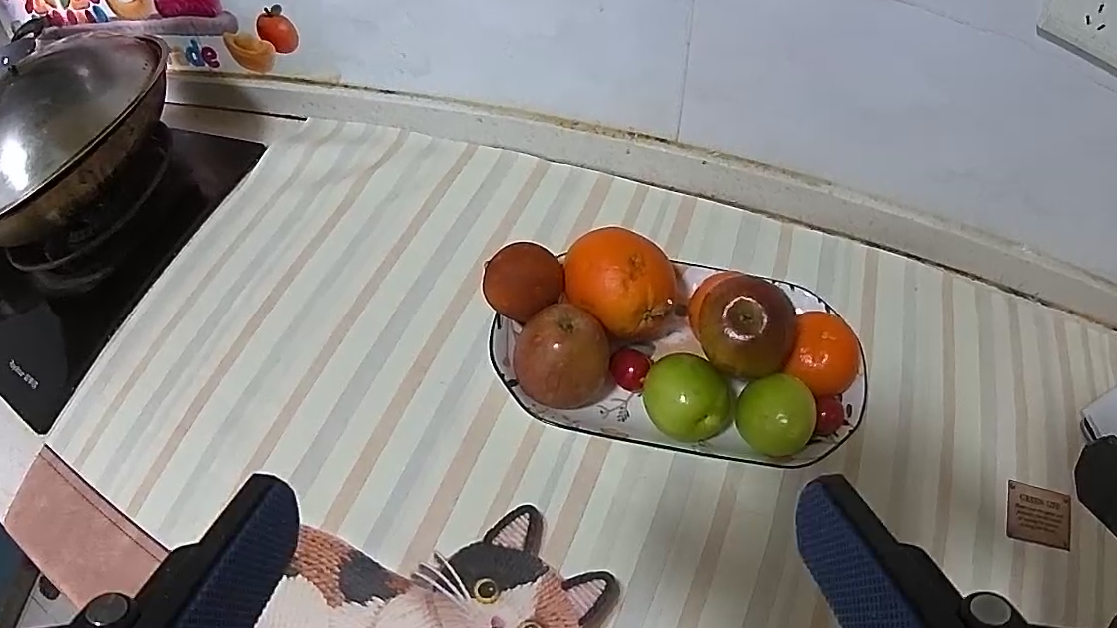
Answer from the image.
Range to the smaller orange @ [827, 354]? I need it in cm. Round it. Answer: Approximately 38 centimetres.
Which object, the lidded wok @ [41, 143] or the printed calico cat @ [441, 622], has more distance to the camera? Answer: The lidded wok.
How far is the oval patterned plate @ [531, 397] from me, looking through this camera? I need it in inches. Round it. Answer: Approximately 16 inches.
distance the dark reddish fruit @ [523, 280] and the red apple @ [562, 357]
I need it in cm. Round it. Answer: Approximately 6 centimetres.
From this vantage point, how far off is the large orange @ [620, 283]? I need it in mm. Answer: Approximately 395 millimetres.
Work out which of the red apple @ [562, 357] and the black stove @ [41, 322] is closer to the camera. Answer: The red apple.
